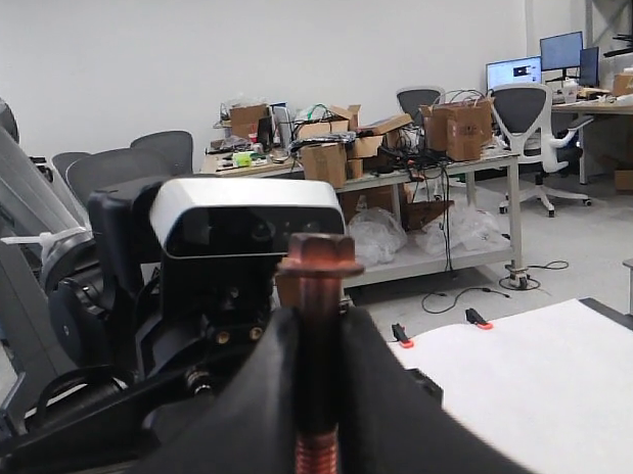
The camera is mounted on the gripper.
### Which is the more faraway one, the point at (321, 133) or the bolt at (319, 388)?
The point at (321, 133), I'd say.

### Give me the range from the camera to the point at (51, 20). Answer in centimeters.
Estimated at 400.0 cm.

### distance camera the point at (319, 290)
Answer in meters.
Close to 0.108 m.

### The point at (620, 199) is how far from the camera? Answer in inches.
The depth is 161.6 in.

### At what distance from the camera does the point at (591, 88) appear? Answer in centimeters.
Somewhere near 406.6 cm.

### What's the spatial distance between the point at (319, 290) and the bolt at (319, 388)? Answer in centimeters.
That's roughly 2.2 cm.

